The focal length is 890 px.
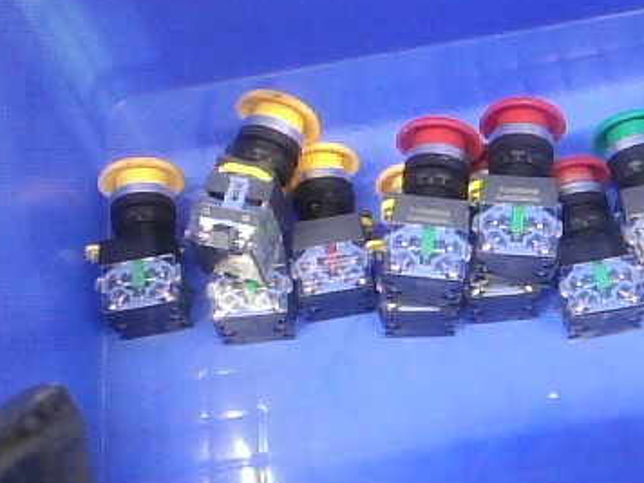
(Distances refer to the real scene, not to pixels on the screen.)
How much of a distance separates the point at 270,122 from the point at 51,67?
106 millimetres

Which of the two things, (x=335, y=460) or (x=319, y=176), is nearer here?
(x=335, y=460)

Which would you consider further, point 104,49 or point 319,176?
point 104,49

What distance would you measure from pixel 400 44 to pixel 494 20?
0.051 metres

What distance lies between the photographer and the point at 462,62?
18.28 inches

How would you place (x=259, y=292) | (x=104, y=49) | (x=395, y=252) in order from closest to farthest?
(x=395, y=252) < (x=259, y=292) < (x=104, y=49)

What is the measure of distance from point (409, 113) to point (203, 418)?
0.183 m

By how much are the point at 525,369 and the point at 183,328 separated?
0.154 m

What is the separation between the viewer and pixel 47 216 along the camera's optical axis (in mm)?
383

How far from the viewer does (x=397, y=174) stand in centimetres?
40.8

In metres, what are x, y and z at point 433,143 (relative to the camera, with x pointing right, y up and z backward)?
(0.047, 0.042, -0.375)

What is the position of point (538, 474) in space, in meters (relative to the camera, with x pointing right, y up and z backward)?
(0.088, -0.095, -0.358)

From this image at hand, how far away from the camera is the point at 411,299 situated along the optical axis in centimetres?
37.1

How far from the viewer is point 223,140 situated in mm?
464

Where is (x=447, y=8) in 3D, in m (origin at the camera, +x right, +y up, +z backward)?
(0.064, 0.118, -0.449)

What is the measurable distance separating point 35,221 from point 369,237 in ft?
0.456

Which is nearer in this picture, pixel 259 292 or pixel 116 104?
pixel 259 292

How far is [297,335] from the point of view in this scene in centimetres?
40.4

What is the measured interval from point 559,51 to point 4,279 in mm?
290

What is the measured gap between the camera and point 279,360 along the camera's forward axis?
0.400m

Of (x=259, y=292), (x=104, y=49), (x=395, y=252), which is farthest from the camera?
(x=104, y=49)

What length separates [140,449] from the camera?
0.389m

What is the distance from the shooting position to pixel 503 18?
0.458 metres
